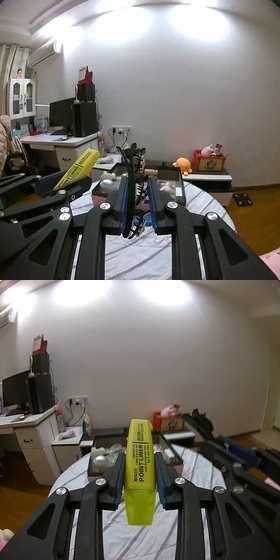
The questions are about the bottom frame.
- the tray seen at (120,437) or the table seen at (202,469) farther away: the tray
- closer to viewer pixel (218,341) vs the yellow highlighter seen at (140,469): the yellow highlighter seen at (140,469)
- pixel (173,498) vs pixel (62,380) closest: pixel (173,498)
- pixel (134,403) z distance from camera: 146 centimeters
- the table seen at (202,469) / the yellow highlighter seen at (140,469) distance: 38 centimeters
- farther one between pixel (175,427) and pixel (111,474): pixel (175,427)
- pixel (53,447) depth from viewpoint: 105 centimeters
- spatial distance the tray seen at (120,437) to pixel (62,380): 114 centimeters
